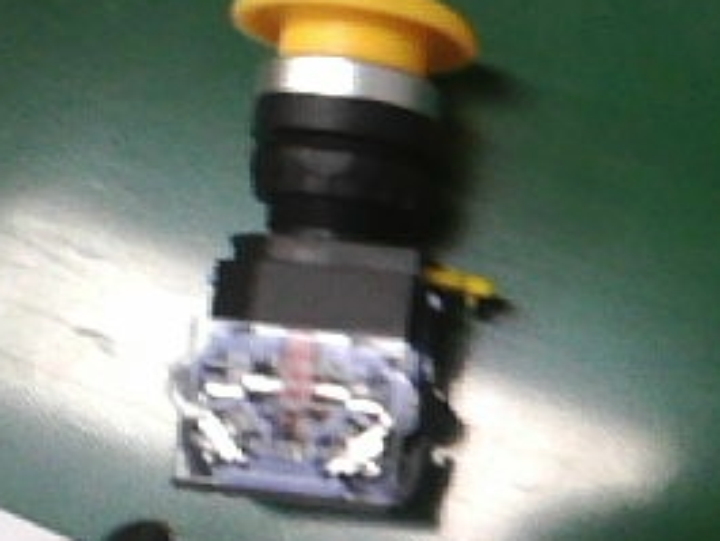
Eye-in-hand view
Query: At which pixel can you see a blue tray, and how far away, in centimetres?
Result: not in frame
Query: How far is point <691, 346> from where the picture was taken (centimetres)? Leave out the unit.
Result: 21.7
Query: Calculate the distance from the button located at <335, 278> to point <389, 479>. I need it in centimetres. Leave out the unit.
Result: 3.1
